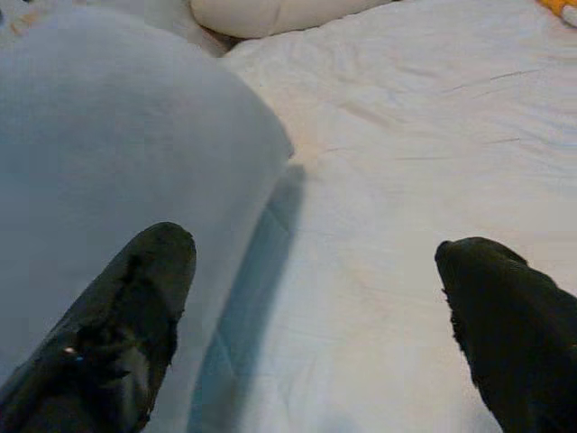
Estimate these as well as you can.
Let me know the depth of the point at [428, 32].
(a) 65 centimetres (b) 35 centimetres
(a)
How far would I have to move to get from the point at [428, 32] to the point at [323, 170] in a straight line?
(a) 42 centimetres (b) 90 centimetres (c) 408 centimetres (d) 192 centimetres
(a)
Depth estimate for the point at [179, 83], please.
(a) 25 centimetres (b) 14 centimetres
(a)
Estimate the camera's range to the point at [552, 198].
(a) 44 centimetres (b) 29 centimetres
(b)
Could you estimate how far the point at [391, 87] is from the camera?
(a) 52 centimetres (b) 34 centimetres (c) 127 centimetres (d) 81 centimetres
(a)
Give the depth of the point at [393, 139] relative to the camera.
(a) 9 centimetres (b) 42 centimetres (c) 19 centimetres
(b)
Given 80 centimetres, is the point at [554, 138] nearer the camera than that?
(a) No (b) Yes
(b)
